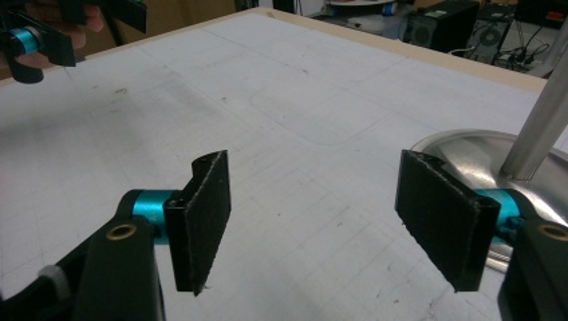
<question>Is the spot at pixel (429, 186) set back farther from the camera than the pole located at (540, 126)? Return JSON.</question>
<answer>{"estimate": false}</answer>
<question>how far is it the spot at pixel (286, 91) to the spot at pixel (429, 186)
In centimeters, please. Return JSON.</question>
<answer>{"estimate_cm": 29.5}</answer>
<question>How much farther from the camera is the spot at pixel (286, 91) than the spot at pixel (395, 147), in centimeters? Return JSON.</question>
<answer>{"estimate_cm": 9.6}</answer>
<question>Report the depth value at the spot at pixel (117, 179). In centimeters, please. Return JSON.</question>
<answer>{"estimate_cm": 26.1}</answer>
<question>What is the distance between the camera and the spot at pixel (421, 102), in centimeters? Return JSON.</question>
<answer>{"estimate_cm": 31.6}</answer>
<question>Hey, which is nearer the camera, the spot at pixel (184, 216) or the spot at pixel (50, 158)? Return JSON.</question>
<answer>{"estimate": "spot at pixel (184, 216)"}</answer>
